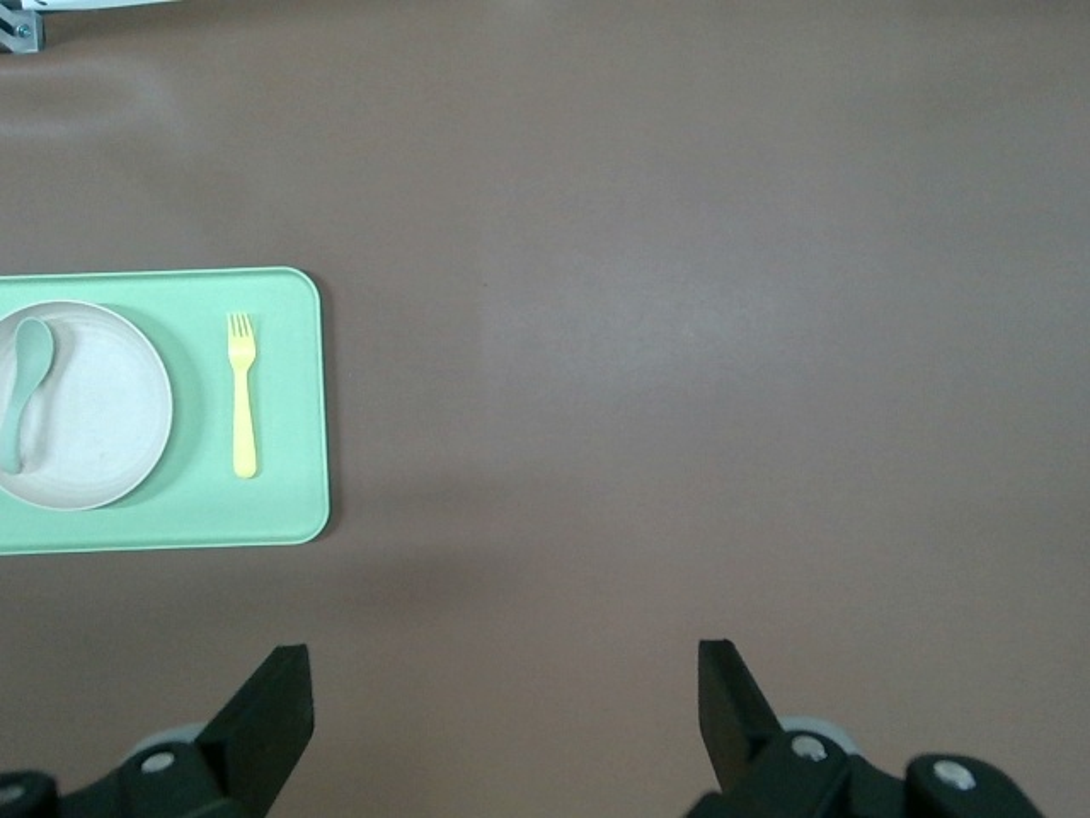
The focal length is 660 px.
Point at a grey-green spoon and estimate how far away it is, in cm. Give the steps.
Pixel: (31, 333)
Endpoints: (13, 473), (38, 318)
Span in the image = √((38 − 13)² + (473 − 318)²) = 157 px
Real span ≈ 15.0 cm
Depth = focal length × real span / span in the image = 660 × 15.0 / 157 = 63.1 cm
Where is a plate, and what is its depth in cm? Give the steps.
Pixel: (99, 413)
Endpoints: (86, 302), (86, 508)
Span in the image = 508 − 302 = 206 px
Real span ≈ 19.8 cm
Depth = focal length × real span / span in the image = 660 × 19.8 / 206 = 63.4 cm
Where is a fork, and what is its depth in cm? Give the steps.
Pixel: (240, 331)
Endpoints: (240, 313), (248, 477)
Span in the image = √((248 − 240)² + (477 − 313)²) = 164 px
Real span ≈ 15.8 cm
Depth = focal length × real span / span in the image = 660 × 15.8 / 164 = 63.6 cm
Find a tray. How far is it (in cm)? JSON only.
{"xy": [191, 503], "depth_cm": 63.7}
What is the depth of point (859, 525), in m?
0.645
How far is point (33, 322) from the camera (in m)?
0.625
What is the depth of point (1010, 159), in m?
0.636
